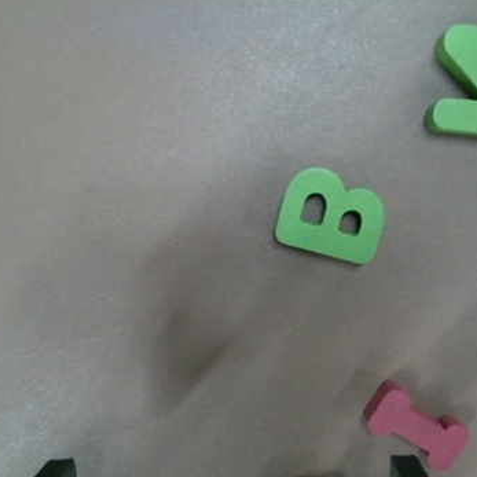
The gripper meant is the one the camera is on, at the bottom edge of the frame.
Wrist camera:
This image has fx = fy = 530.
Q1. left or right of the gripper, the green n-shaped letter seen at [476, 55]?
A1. Right.

